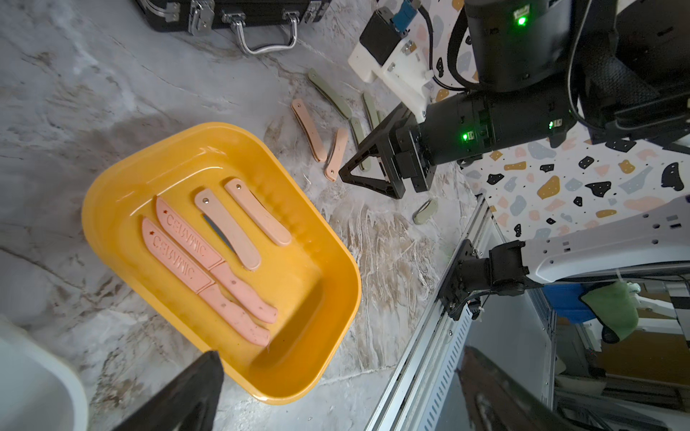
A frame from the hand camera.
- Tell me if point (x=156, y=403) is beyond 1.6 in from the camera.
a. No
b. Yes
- b
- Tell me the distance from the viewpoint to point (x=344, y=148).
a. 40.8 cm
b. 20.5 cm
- a
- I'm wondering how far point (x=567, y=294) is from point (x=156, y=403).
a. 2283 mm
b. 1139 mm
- b
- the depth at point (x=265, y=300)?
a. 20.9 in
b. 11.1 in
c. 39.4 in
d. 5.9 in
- b
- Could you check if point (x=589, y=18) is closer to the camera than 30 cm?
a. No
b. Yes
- b
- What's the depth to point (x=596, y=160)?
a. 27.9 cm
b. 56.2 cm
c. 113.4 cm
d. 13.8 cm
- b
